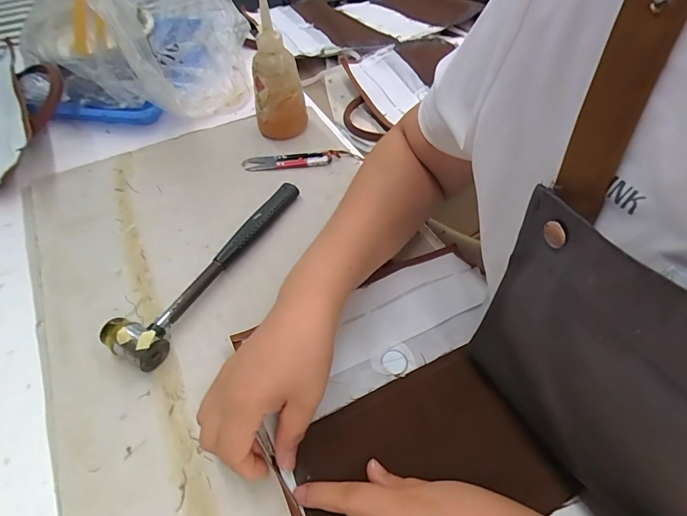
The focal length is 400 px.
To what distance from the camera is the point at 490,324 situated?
278 millimetres

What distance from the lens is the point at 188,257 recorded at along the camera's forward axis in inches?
16.63

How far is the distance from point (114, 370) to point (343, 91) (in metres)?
0.497

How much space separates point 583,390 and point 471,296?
0.165 metres

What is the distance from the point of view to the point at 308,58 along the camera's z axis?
643 millimetres

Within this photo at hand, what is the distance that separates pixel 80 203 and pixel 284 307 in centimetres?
33.7

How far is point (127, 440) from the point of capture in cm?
31.1

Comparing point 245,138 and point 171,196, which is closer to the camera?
point 171,196

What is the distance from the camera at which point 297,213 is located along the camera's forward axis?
449 mm

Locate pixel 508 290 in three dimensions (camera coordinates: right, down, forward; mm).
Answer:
(104, 20, 256)

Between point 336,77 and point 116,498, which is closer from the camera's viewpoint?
point 116,498

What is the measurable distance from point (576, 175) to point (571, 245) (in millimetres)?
36

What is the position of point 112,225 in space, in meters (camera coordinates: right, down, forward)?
(-0.259, -0.036, 0.451)

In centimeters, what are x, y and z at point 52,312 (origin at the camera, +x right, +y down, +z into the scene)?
(-27.4, 5.2, 38.0)

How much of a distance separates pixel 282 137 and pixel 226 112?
0.338 feet

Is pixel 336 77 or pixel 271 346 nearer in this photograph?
pixel 271 346

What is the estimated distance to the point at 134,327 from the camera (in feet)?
1.121

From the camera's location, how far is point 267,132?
528mm

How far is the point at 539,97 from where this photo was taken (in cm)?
22.2

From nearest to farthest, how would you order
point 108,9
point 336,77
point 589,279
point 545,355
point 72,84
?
point 589,279
point 545,355
point 108,9
point 72,84
point 336,77

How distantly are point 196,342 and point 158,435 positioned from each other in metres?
0.079

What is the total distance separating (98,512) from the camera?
0.929 feet

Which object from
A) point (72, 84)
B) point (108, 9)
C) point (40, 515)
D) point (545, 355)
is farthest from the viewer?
point (72, 84)
